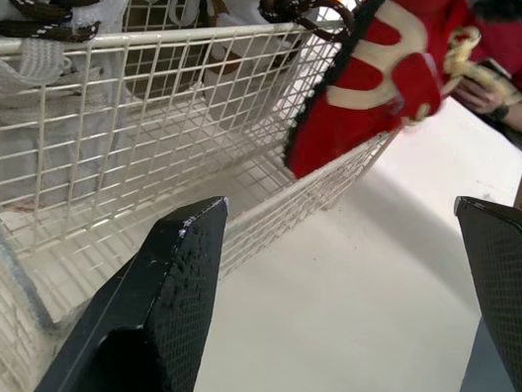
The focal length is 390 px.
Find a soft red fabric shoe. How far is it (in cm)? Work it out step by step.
Location: (385, 78)
Edges: (349, 40), (442, 94)
Span in the image = √((442 − 349)² + (94 − 40)²) = 108 px
Physical span ≈ 6.0 cm
Distance from the camera = focal length × physical span / span in the image = 390 × 6.0 / 108 = 21.7 cm
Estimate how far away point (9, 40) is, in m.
0.10
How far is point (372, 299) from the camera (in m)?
0.29
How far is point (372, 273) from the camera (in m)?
0.31
